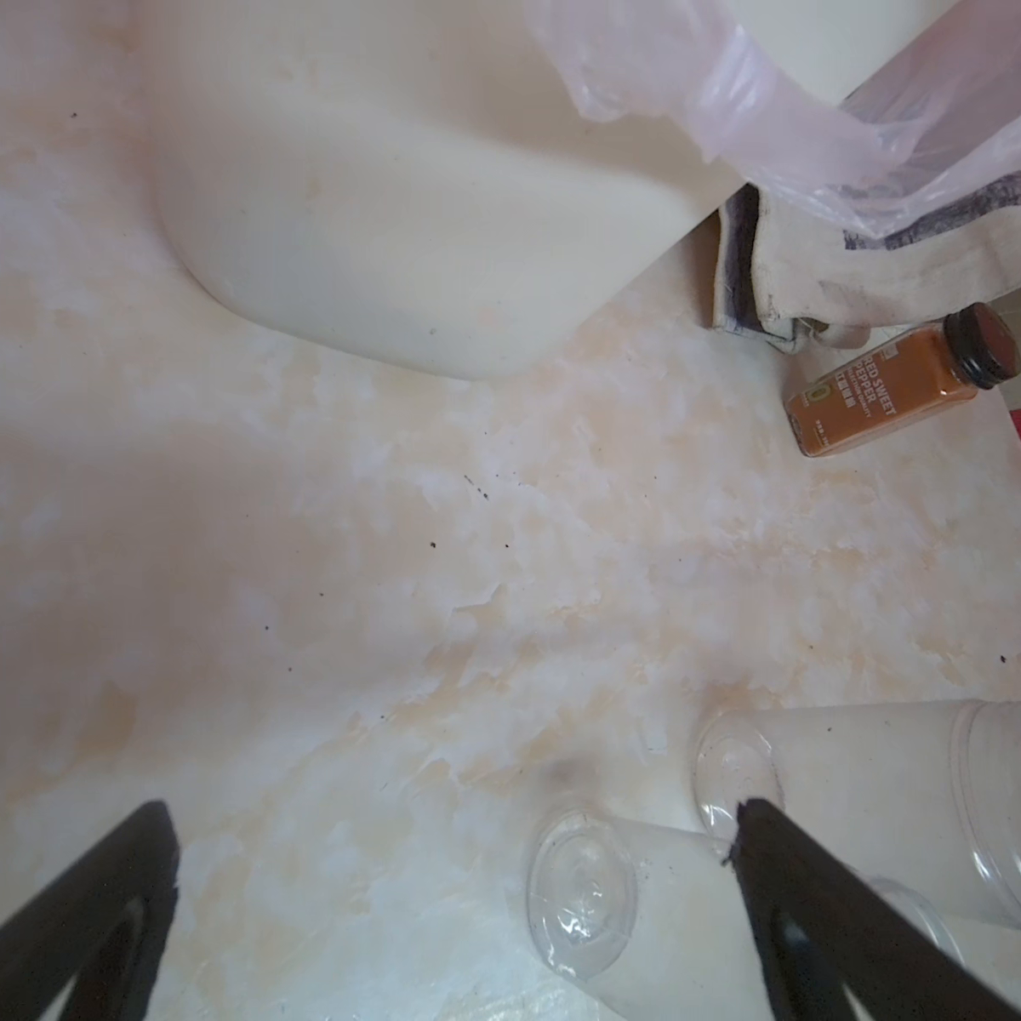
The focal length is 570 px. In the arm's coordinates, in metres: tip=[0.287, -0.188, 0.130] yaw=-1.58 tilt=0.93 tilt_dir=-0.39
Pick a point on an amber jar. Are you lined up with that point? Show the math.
Amber jar: pixel (948, 359)
Where the gripper would land, going straight down: (306, 779)
Error right in the image ≈ 0.301 m
Error up in the image ≈ 0.186 m
Image right, in the arm's axes = (cos(yaw), sin(yaw)) = (cos(-1.58), sin(-1.58)) = (-0.009, -1.000)
Image up, in the arm's axes = (-sin(yaw), cos(yaw)) = (1.000, -0.009)
Move = error right × image right + error up × image up = 0.301 × (-0.009, -1.000) + 0.186 × (1.000, -0.009) = (0.183, -0.303) m
Target = tip + move = (0.287, -0.188) + (0.183, -0.303) = (0.470, -0.491) m
Distance to move = √(0.183² + (-0.303)²) = 0.354 m
Lined up (within 0.02 m)? 0.354 ≥ 0.02, so no
